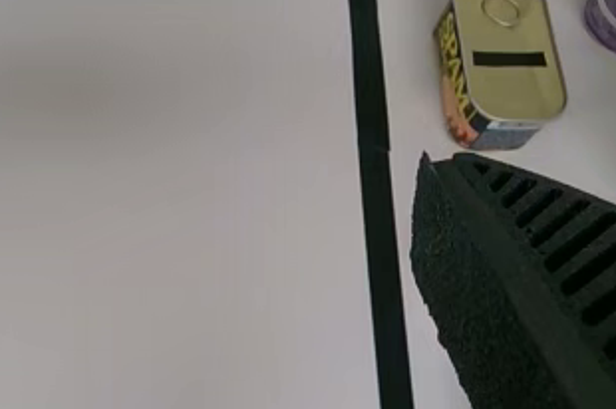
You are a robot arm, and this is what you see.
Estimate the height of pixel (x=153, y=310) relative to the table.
0.0 cm
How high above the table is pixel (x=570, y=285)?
35.0 cm
